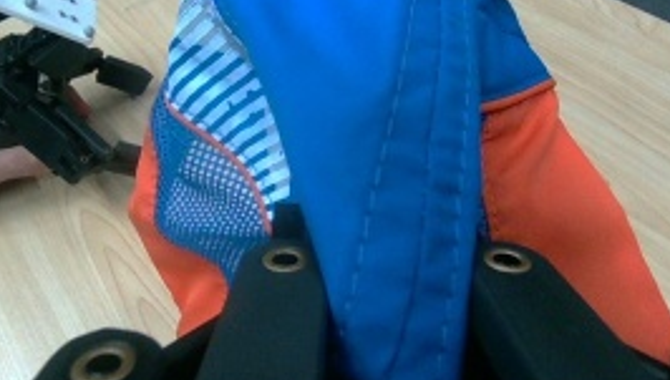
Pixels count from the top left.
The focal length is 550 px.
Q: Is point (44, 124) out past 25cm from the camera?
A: Yes.
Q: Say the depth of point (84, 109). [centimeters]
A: 43.2cm.
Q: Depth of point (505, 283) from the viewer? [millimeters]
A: 72mm.
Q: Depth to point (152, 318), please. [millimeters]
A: 337mm.
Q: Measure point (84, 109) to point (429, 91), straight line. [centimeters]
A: 41.4cm.
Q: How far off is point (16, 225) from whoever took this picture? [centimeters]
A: 38.1cm.
